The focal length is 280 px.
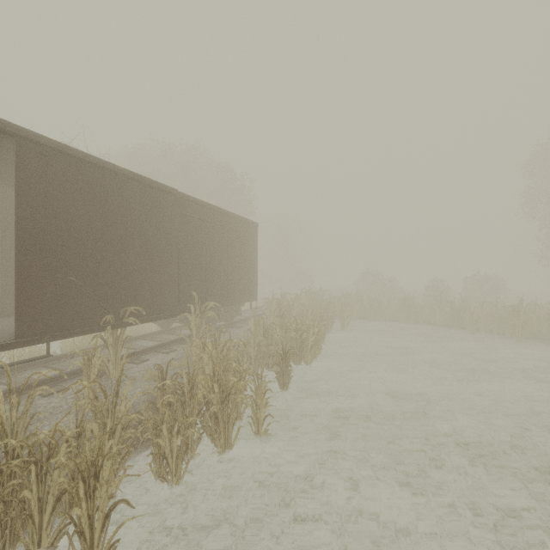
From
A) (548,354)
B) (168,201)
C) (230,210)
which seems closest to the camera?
(168,201)

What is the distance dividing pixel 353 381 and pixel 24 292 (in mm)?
8264

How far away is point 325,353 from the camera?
11.3 metres

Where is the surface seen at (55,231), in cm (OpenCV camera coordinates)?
(-408, -81, 511)

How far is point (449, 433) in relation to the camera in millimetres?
5824

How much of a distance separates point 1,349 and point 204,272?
5495 mm

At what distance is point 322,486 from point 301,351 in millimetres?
5052

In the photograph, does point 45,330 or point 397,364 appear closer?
point 45,330

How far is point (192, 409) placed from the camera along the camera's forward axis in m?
4.70

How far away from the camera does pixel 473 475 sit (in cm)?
464

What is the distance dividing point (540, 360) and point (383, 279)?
18913mm

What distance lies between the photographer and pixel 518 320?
12344 millimetres

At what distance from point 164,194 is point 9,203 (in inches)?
153

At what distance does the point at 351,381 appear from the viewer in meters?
8.55

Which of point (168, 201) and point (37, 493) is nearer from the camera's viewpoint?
point (37, 493)

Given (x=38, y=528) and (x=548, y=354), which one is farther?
(x=548, y=354)

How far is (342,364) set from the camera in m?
10.0

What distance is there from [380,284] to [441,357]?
17942mm

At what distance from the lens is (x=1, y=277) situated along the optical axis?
700 centimetres

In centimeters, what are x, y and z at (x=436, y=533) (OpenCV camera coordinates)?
(213, 341, 363)

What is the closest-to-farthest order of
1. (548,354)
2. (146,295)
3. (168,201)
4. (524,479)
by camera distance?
1. (524,479)
2. (146,295)
3. (168,201)
4. (548,354)

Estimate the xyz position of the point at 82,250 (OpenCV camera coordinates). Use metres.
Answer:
(-3.89, -0.49, 5.55)

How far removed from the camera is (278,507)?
4.01 metres
